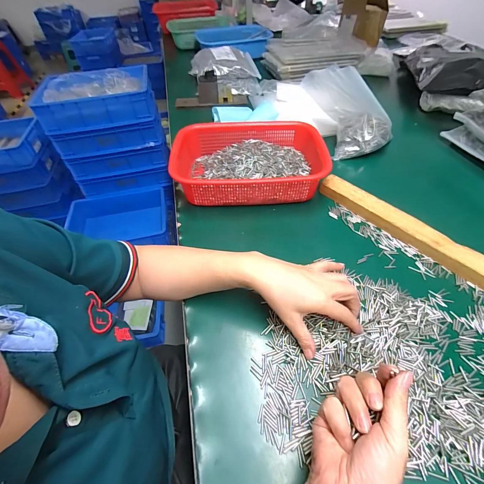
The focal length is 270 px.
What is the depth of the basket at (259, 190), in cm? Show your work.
Opposite edges: (167, 165), (332, 162)
Actual span ≈ 33.5 cm
Span in pixels = √((332 - 167)² + (165 - 162)²) = 165 px
Depth = focal length · actual span / span in pixels = 270 · 33.5 / 165 = 54.8 cm
